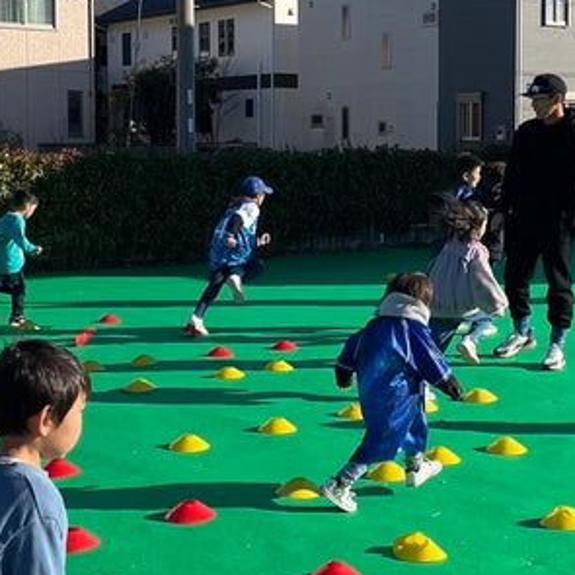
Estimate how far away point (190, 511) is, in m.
5.877
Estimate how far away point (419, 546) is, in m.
5.336
